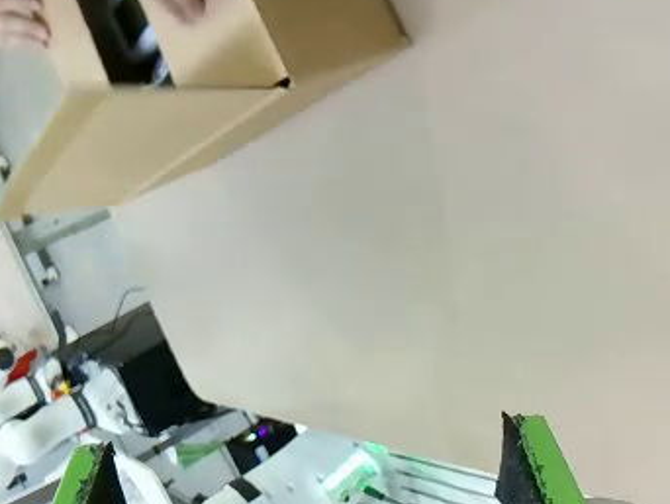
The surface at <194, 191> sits 78 centimetres from the camera.
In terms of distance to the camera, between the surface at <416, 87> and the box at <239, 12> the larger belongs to the surface at <416, 87>.
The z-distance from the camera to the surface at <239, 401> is 95 centimetres.
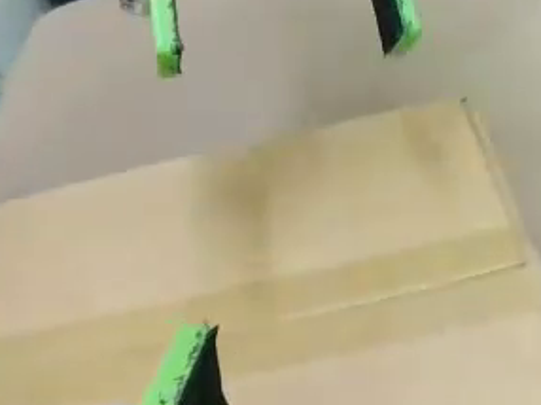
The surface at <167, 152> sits 56 centimetres from the camera.
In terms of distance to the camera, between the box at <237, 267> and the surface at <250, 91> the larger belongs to the surface at <250, 91>.
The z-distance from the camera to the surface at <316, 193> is 32 centimetres.
